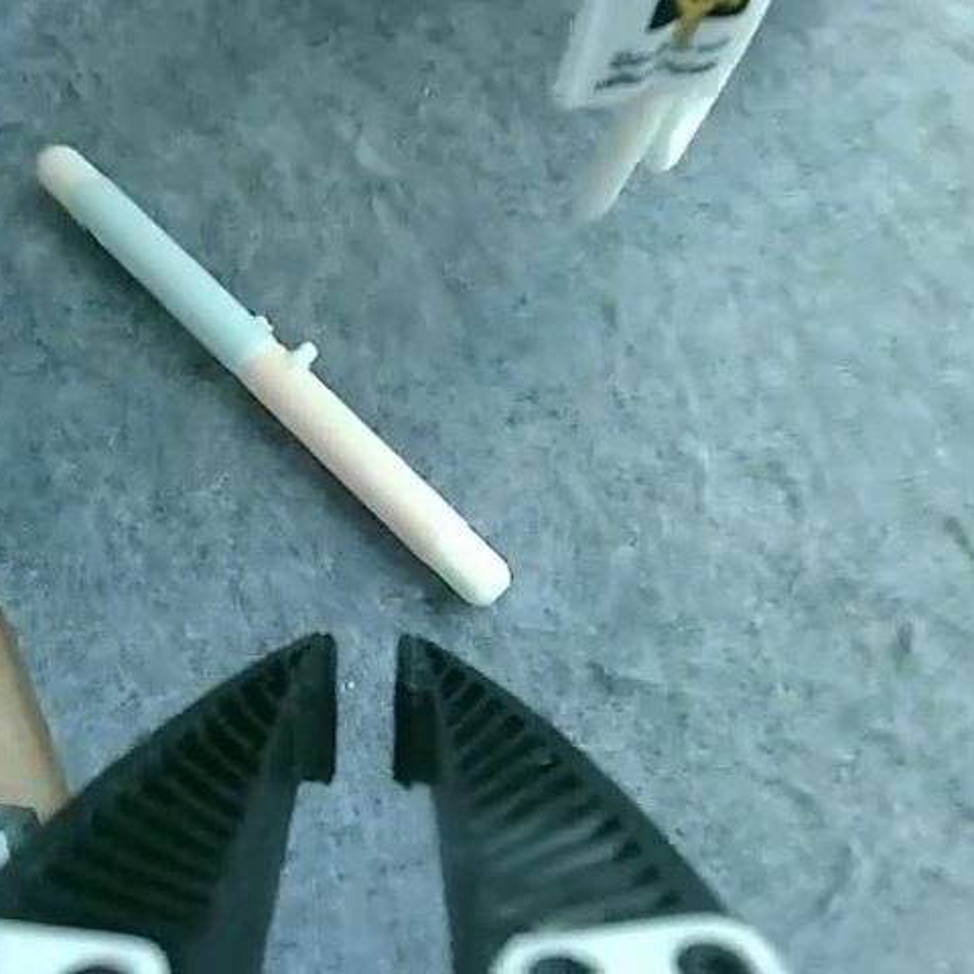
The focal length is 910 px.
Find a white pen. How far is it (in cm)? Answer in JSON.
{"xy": [276, 374], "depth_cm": 19.8}
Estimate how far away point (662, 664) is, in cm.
19.1
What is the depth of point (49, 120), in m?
0.223
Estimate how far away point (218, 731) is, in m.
0.106
